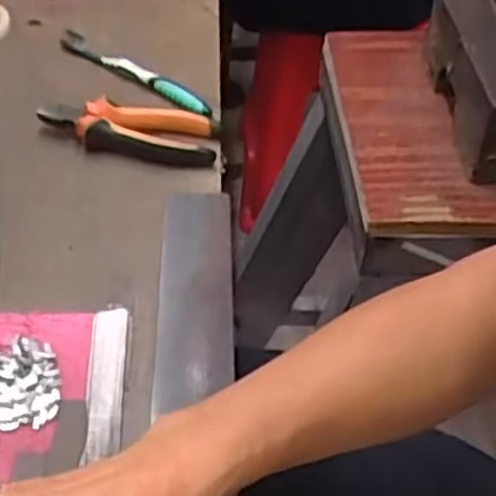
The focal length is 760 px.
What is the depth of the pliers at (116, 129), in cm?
62.5
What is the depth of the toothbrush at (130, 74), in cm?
69.8
